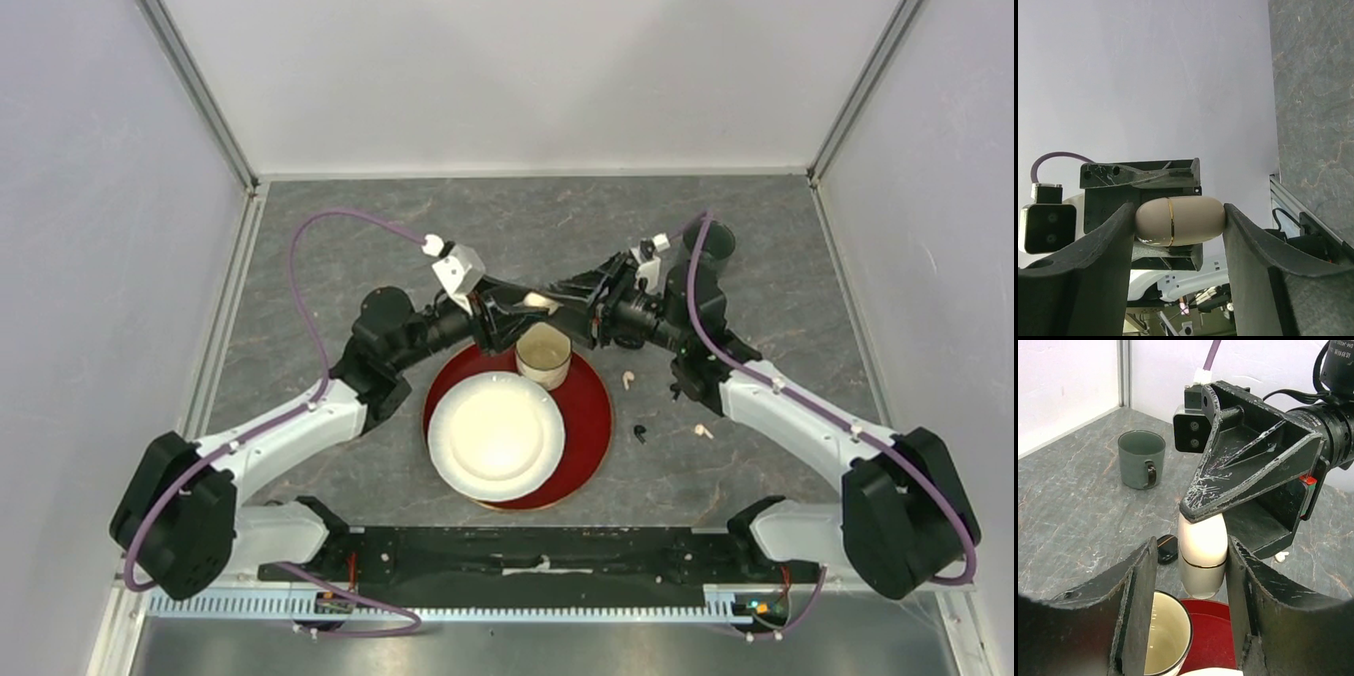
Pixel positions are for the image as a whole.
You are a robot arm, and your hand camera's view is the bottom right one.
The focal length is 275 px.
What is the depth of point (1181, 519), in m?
0.13
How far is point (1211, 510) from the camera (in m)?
0.13
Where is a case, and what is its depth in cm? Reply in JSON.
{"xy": [1203, 554], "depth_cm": 12.2}
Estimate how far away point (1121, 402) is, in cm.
84.0
